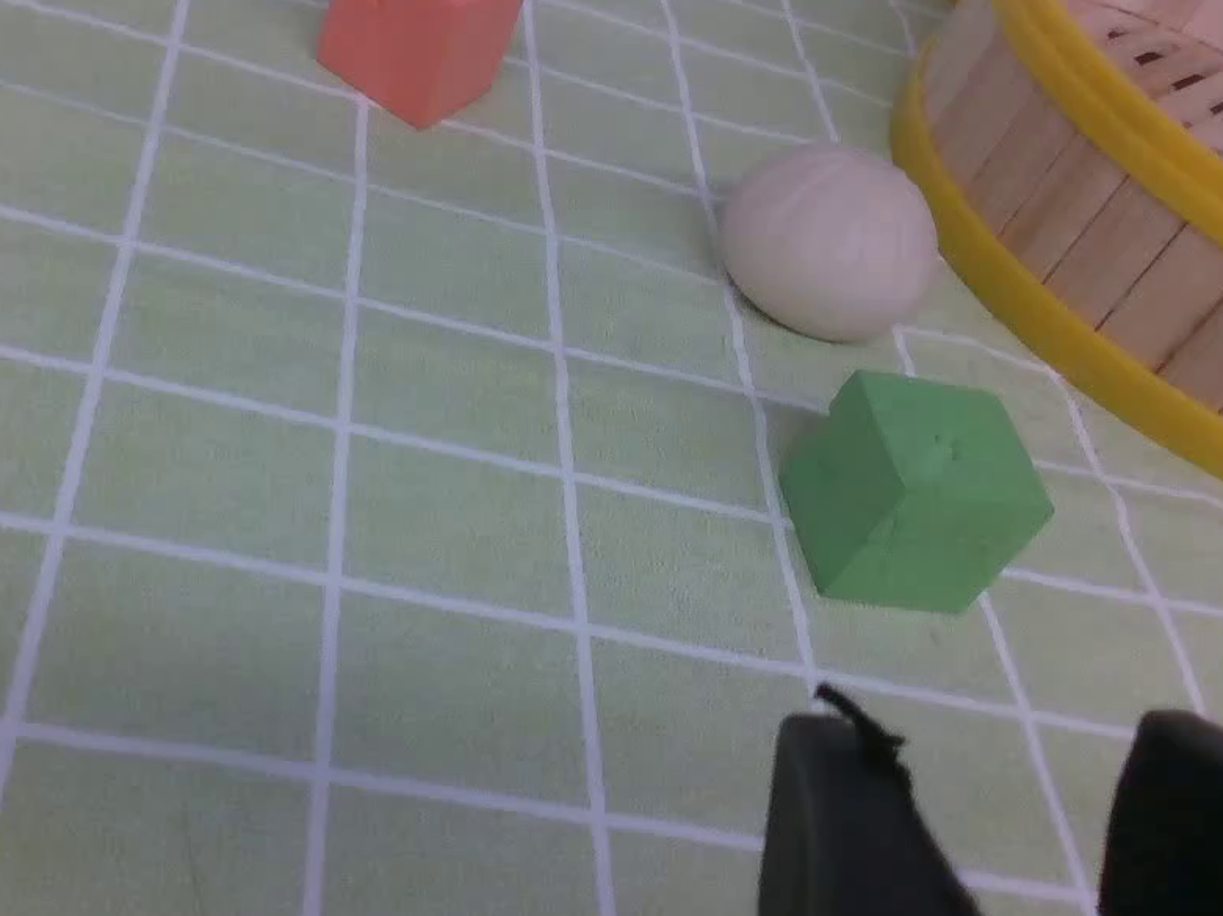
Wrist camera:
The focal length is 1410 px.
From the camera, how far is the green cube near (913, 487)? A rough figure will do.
I'd estimate 0.28 m.
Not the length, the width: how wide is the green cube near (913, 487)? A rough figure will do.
Probably around 0.06 m.
